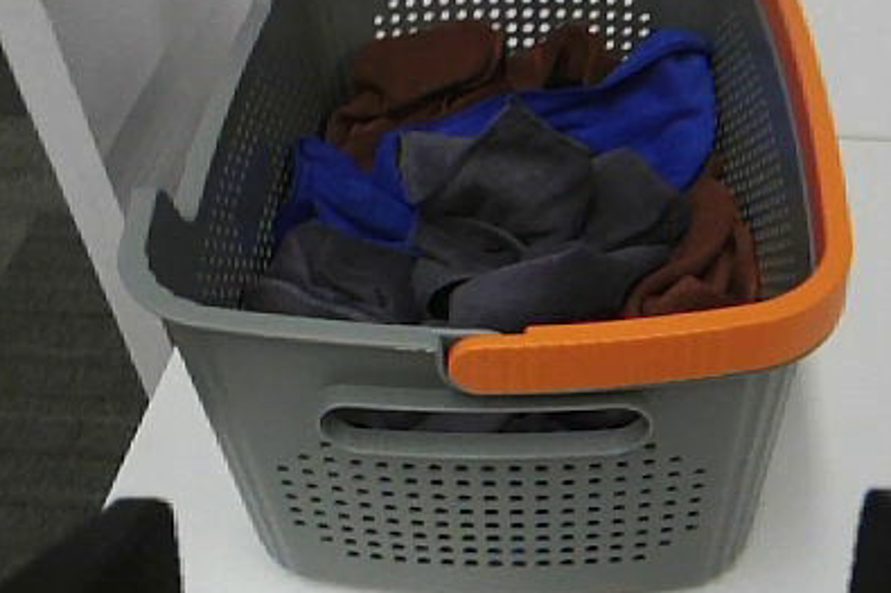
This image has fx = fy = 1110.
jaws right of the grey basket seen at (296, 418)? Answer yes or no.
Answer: Yes.
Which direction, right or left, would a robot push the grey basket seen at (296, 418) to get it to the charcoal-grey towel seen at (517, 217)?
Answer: Right.
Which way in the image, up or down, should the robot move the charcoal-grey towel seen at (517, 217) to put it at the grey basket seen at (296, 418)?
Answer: Down.
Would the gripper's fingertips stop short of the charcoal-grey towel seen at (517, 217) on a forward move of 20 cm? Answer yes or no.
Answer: Yes.
